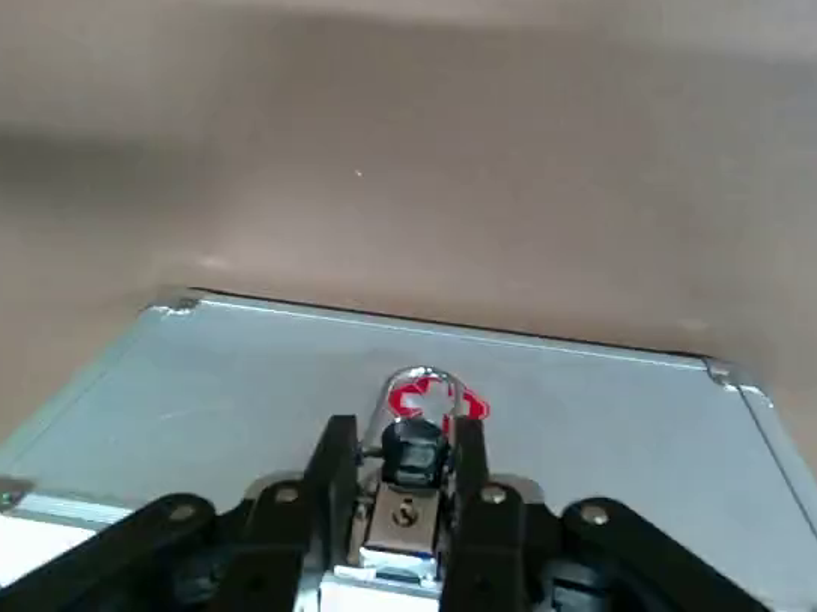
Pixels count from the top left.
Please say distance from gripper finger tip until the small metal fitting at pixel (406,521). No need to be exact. 2 cm
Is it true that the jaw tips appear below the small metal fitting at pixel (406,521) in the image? no
